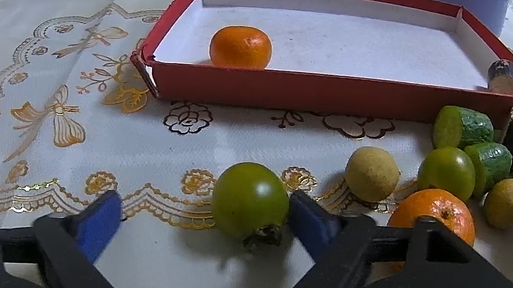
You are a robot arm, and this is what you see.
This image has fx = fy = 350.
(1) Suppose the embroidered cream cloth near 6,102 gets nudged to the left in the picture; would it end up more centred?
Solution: No
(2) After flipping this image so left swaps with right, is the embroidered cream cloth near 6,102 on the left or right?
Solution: Right
